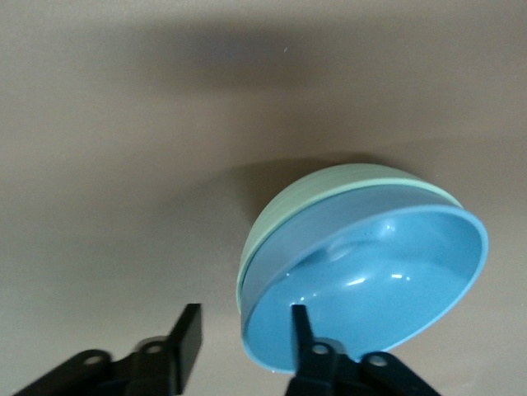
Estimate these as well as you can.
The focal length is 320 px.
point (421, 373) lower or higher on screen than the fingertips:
lower
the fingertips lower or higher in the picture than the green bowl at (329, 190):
lower
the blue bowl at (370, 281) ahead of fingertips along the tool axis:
54 mm
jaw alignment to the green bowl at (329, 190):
right: 41 mm; up: 68 mm
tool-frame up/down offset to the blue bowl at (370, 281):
up: 3 mm
